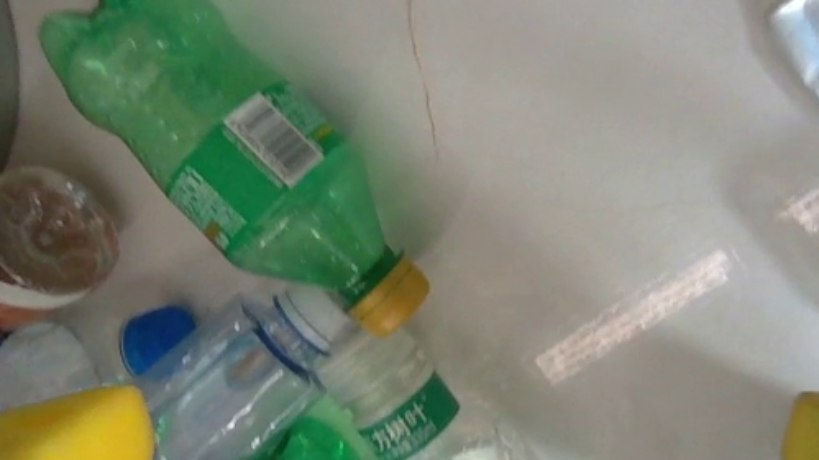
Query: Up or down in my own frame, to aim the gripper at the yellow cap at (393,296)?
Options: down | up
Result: down
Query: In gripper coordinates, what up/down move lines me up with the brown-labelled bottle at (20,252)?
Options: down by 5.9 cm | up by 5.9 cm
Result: down by 5.9 cm
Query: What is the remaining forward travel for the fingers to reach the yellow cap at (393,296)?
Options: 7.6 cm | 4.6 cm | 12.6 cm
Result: 12.6 cm
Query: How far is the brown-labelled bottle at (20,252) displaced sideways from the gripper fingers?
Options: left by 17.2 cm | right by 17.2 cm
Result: left by 17.2 cm
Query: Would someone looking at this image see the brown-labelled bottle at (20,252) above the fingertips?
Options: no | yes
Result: yes
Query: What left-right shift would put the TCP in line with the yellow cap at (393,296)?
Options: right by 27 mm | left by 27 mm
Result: left by 27 mm
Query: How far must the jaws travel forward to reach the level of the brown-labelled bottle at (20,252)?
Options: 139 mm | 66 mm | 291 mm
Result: 139 mm
